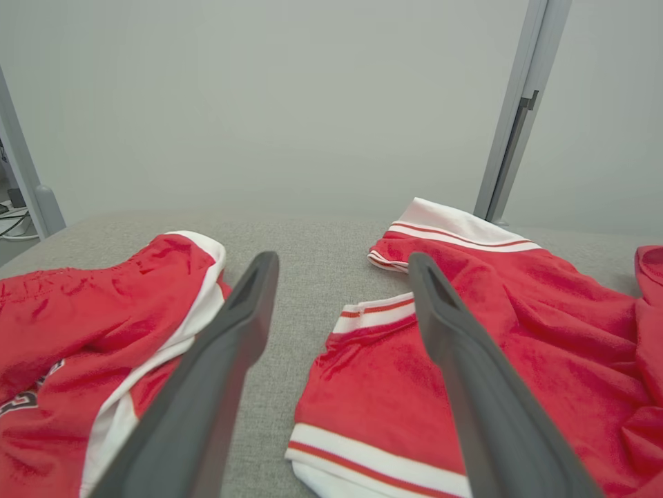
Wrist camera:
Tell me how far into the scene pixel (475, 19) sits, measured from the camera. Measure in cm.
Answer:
51.5 cm.
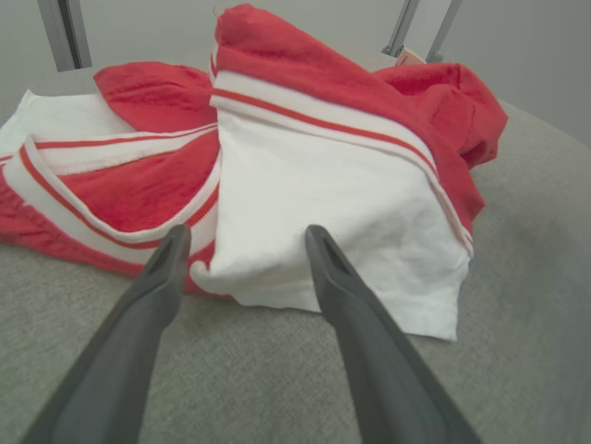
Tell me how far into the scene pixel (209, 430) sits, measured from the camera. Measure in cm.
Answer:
10.3 cm.
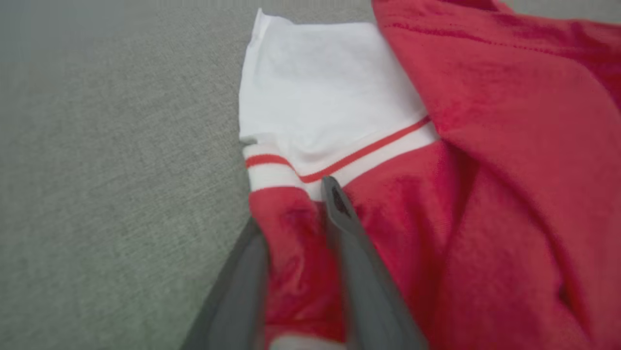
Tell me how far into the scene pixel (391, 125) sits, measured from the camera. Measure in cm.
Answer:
11.2 cm.
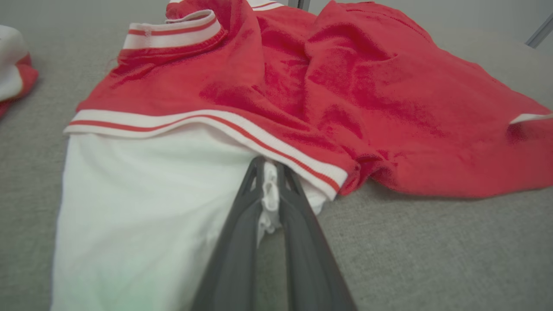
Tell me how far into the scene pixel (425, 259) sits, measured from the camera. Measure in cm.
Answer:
10.3 cm.
